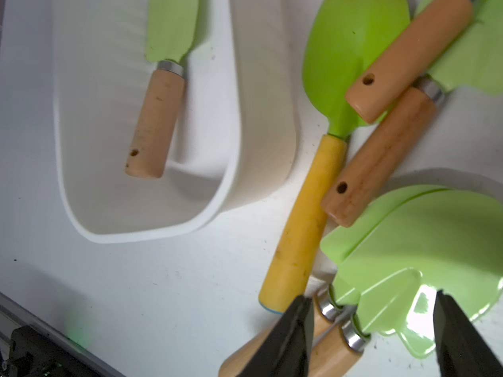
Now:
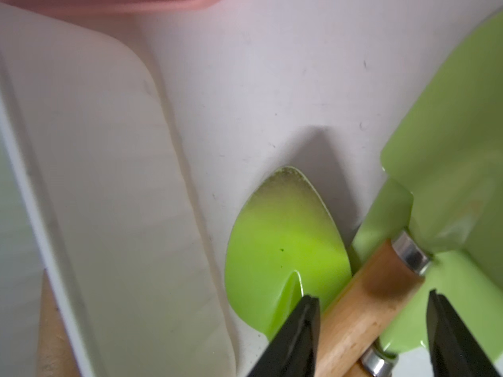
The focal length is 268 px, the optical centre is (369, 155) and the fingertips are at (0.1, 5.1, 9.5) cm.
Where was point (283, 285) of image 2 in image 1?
[349, 68]
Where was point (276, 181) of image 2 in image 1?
out of view
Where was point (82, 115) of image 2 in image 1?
out of view
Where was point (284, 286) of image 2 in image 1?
[350, 68]
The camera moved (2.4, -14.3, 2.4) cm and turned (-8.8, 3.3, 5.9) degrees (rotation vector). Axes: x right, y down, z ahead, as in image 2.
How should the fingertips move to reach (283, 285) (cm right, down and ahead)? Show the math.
Same point in image 1: (349, 68)
Lens distortion: small
Without the rotation = (349, 68) rotated by (8.8, -3.3, -5.9) degrees = (320, 23)
Shift in y = 23 − 285 = -262 px
Pixels from centre = 23 − 155 = -132 px
Depth = (focal length × move down − pixels from centre × move ahead) / shift = (268 × (-14.3) − (-132) × 2.4) / (-262) = (-3832.4 − (-316.8)) / (-262) = -3515.6 / (-262) = 13.4 cm
Right of the camera ≈ -4.3 cm
Down from the camera ≈ 6.1 cm
From the fingertips = (right, down, depth) − fingertips = (-4.3, 6.1, 13.4) − (0.1, 5.1, 9.5) = (-4.4, 1.0, 3.9) cm
Between the fingers? no
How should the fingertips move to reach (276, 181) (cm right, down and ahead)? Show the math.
Same point in image 1: out of view, so can't triangulate
Estimated depth ≈ 11.7 cm
Right of the camera = (x − centre x) × depth / focal length = (276 − 369) × 11.7 / 268 = -4.1 cm
Down from the camera = (y − centre y) × depth / focal length = (181 − 155) × 11.7 / 268 = 1.1 cm
From the fingertips = (right, down, depth) − fingertips = (-4.1, 1.1, 11.7) − (0.1, 5.1, 9.5) = (-4.2, -4.0, 2.2) cm
Between the fingers? no
